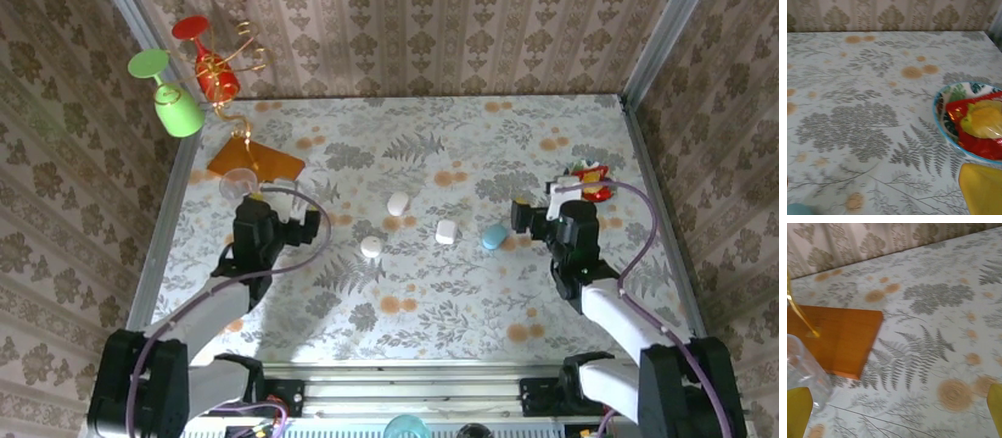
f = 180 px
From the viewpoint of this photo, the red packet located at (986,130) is 0.195 m away.
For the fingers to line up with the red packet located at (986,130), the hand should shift 0.130 m to the right.
